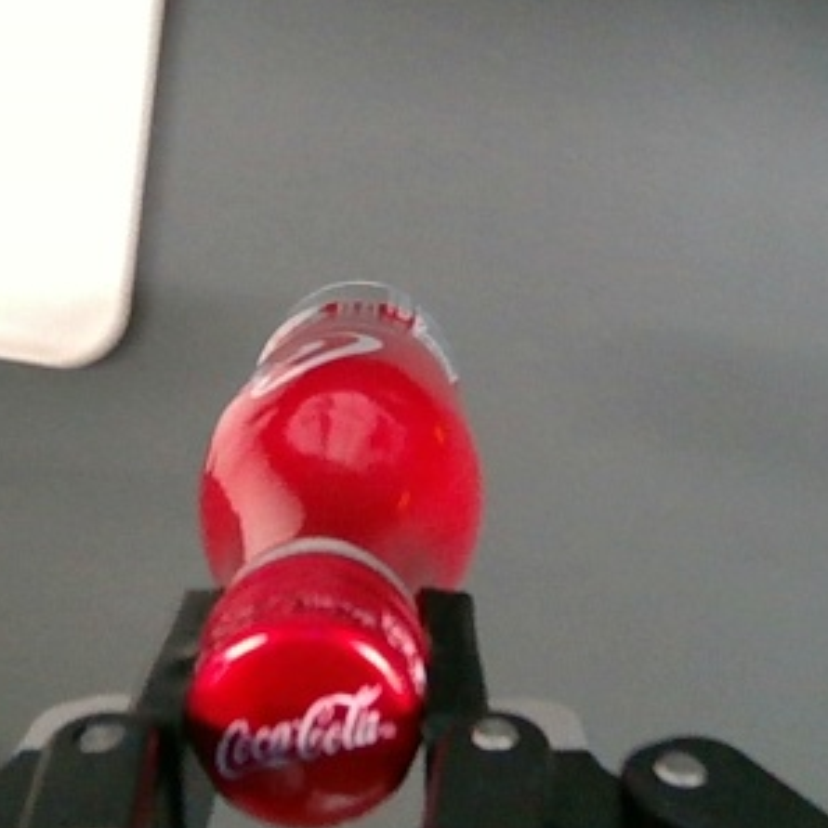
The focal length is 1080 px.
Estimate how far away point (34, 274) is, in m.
0.523
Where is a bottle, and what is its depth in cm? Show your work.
Pixel: (344, 478)
Opposite edges: (206, 546), (467, 563)
Span in the image = sqrt((467 - 206)^2 + (563 - 546)^2) = 262 px
Actual span: about 4.4 cm
Depth = focal length * actual span / span in the image = 1080 * 4.4 / 262 = 18.1 cm
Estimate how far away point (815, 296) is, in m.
0.530
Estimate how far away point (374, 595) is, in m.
0.126
